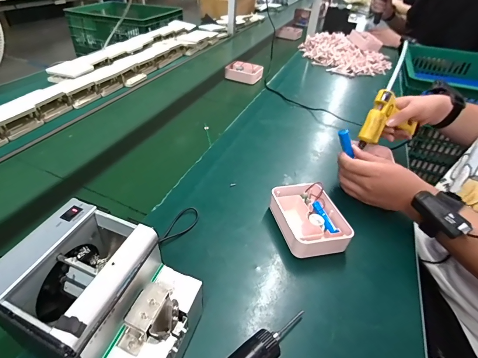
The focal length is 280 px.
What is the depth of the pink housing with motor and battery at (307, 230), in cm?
48.6
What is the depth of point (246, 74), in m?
1.040
